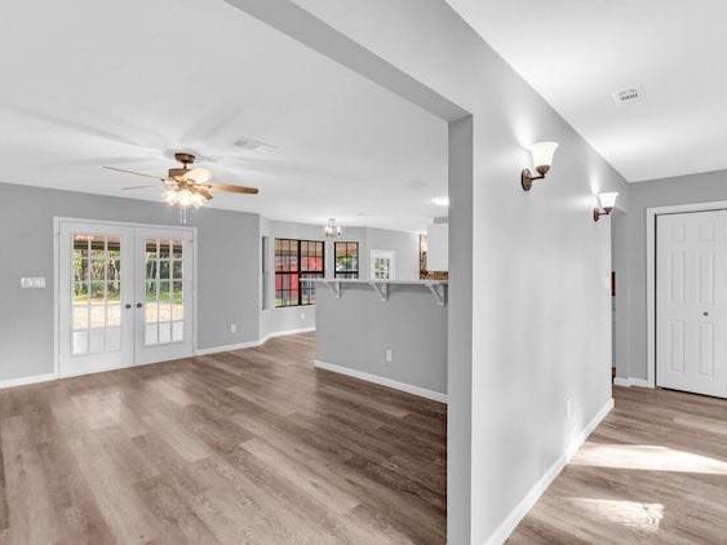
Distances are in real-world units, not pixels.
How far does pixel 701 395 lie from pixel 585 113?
3.65 m

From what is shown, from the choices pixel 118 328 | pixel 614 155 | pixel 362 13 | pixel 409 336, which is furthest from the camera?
pixel 118 328

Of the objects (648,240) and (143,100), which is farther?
(648,240)

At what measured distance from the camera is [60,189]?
524cm

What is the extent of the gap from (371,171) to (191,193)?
1.79 m

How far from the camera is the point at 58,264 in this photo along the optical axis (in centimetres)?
525

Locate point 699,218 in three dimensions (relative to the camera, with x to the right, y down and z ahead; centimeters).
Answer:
(369, -59, 414)

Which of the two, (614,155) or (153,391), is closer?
(614,155)

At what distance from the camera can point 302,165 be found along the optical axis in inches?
157

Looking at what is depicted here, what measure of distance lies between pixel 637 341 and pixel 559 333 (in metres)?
2.81

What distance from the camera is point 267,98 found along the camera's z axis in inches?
97.0

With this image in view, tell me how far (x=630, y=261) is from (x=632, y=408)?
5.72 feet

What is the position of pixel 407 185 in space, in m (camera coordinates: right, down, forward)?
(0.56, -1.09, 4.88)

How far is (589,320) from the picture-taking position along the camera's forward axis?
3159 millimetres

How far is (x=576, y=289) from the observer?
2.88 meters

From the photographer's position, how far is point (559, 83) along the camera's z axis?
2.21 m

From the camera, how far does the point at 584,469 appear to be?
2.68 metres

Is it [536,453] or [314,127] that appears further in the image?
[314,127]

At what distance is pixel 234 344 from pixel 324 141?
482cm

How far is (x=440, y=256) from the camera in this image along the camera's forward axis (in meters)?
7.07

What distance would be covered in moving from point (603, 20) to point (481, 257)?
45.5 inches

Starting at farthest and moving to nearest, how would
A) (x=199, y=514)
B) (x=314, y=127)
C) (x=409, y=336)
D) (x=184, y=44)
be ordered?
1. (x=409, y=336)
2. (x=314, y=127)
3. (x=199, y=514)
4. (x=184, y=44)

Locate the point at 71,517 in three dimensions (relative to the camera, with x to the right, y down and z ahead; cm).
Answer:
(-167, 140, 231)
